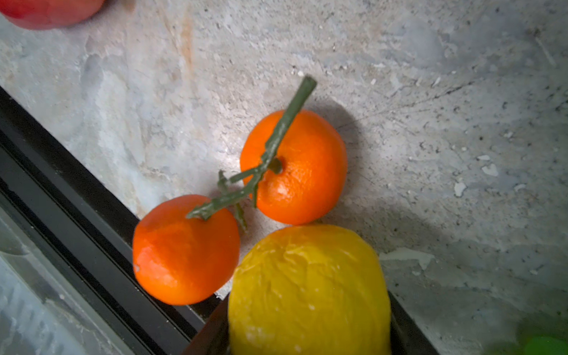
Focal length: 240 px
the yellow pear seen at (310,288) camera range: 7.1cm
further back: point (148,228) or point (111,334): point (111,334)
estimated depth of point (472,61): 8.3cm
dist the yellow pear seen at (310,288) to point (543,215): 9.3cm
